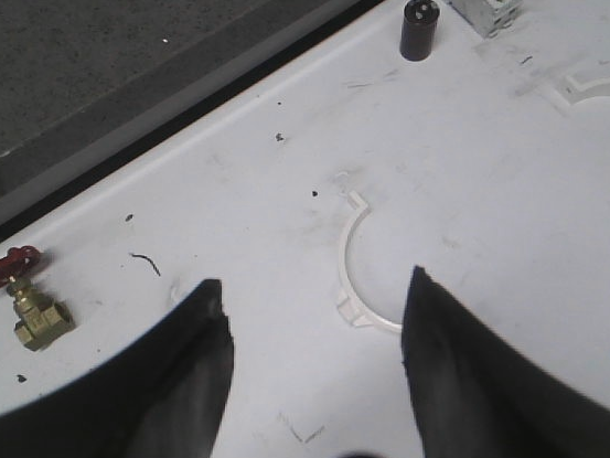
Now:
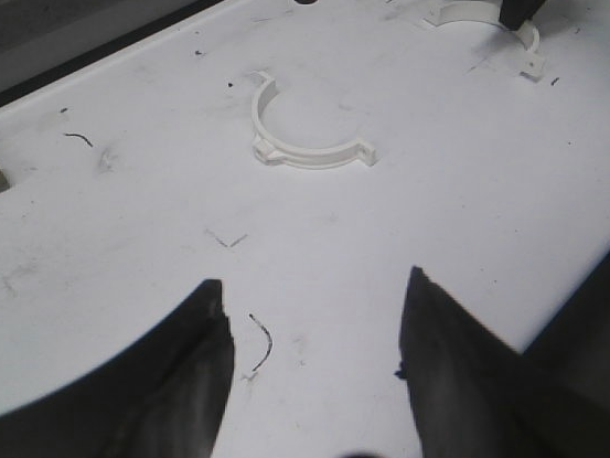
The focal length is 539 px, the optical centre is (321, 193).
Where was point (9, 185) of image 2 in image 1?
[74, 324]
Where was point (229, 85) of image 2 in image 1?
[314, 194]
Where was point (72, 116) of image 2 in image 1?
[138, 227]
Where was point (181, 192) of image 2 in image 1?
[253, 356]
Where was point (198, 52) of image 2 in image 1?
[279, 136]
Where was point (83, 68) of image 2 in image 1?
[149, 153]
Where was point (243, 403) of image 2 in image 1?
out of view
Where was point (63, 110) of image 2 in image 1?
[128, 218]
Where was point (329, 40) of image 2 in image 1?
[439, 126]
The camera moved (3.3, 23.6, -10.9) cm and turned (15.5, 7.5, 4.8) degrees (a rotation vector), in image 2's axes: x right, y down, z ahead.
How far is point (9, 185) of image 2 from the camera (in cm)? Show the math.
Same point in image 1: (74, 324)
Lens distortion: small
Corrected for the turn = (74, 324) rotated by (-15.5, -7.5, -4.8) degrees = (-35, 541)
Parallax in y = 541 - 185 = 356 px
Pixels from centre = 541 - 193 = 348 px
Depth = (focal length * move down - pixels from centre * move ahead) / parallax = (539 * 23.6 - 348 * (-10.9)) / 356 = (12720.4 - (-3793.2)) / 356 = 16513.6 / 356 = 46.4 cm
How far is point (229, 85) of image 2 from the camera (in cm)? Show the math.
Same point in image 1: (314, 194)
Lens distortion: small
Corrected for the turn = (314, 194) rotated by (-15.5, -7.5, -4.8) degrees = (247, 348)
Parallax in y = 348 - 85 = 263 px
Pixels from centre = 348 - 193 = 155 px
Depth = (focal length * move down - pixels from centre * move ahead) / parallax = (539 * 23.6 - 155 * (-10.9)) / 263 = (12720.4 - (-1689.5)) / 263 = 14409.9 / 263 = 54.8 cm
